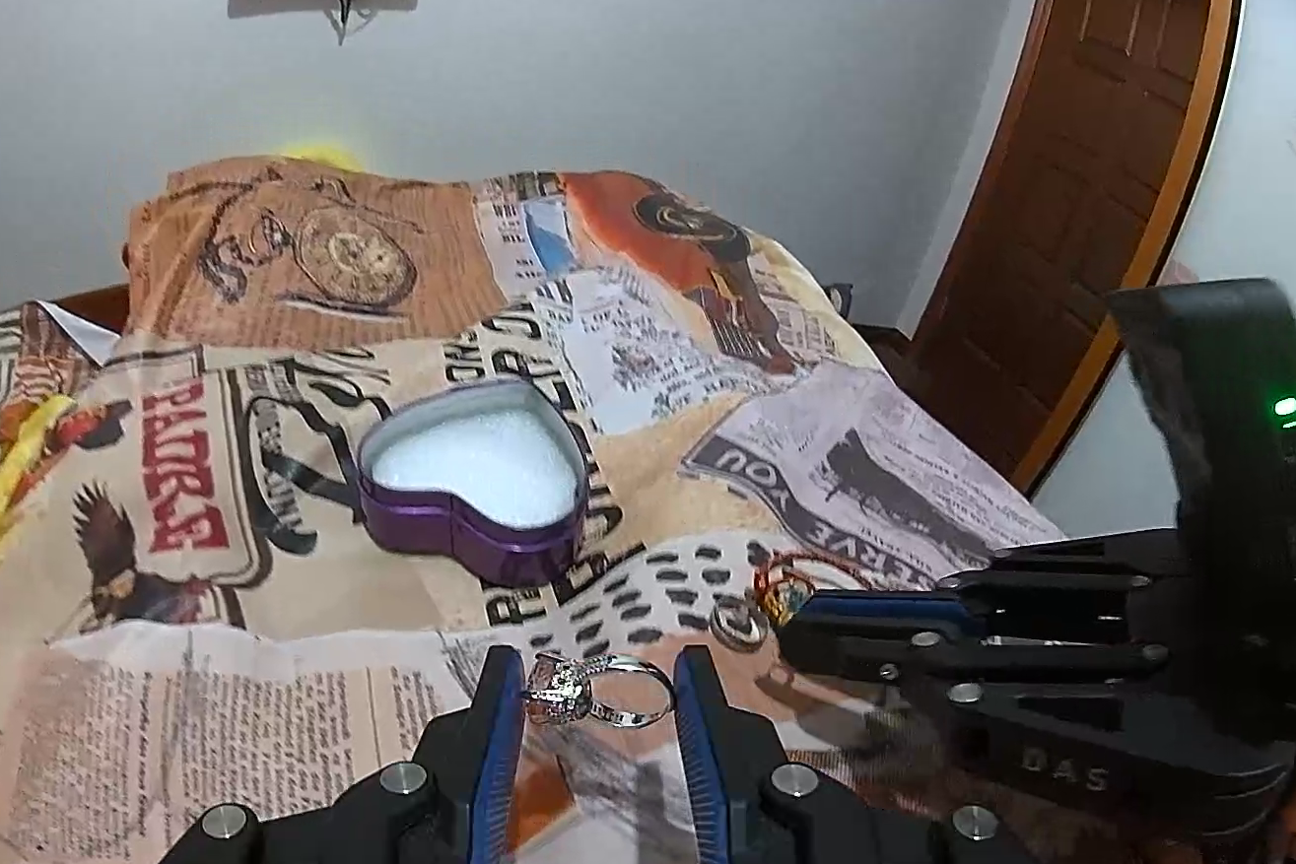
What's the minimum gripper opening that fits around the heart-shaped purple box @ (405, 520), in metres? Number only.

0.097

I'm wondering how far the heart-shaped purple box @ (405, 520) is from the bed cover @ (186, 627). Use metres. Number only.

0.101

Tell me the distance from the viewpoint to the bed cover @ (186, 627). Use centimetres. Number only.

18.5

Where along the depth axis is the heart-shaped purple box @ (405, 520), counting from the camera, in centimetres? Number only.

24.0

